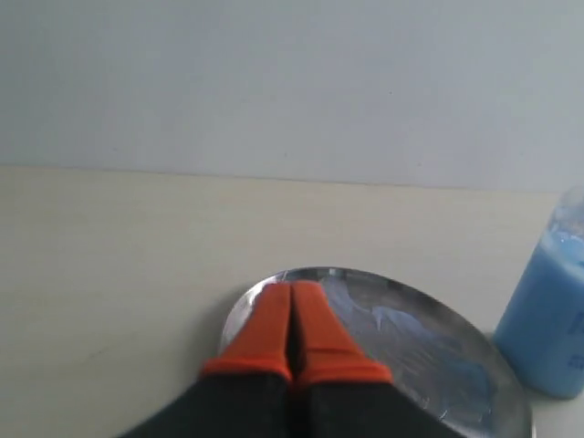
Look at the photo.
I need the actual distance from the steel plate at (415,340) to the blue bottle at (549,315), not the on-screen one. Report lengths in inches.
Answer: 4.5
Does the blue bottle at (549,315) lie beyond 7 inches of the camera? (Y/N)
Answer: Y
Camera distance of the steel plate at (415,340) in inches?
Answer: 16.7
